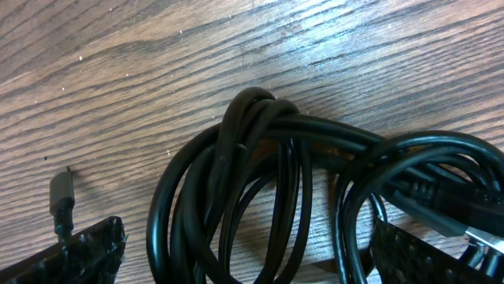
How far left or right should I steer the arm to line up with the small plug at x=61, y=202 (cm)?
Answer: Around 9.4 cm to the left.
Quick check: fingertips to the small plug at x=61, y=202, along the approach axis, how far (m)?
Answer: 0.029 m or so.
